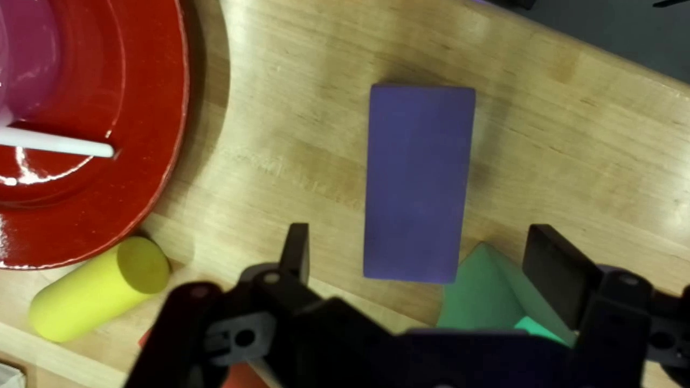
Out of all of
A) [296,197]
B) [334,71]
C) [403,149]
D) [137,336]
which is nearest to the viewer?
[403,149]

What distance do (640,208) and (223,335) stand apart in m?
0.221

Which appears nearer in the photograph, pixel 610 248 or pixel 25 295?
pixel 610 248

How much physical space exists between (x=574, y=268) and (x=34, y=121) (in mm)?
286

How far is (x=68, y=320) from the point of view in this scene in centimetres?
23.1

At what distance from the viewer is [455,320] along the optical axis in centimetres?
19.8

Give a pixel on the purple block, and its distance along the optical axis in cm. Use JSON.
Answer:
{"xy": [418, 184], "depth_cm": 14.5}

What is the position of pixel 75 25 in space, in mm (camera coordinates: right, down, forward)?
(-147, -92, 216)

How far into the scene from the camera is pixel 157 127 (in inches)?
8.36

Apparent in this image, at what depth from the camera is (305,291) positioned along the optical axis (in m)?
0.108

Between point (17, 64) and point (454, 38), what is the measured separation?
212mm

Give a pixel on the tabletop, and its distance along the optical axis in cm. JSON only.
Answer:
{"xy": [296, 124], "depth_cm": 22.1}

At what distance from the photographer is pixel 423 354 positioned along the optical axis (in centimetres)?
7.7

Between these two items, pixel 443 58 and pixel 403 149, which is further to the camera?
pixel 443 58

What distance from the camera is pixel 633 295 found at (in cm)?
10.7

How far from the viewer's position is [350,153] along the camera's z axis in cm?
22.2

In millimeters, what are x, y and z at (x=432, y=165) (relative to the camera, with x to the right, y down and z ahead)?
(31, -10, 143)

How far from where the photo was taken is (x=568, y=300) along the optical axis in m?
0.130

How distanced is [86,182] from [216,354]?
0.599 feet
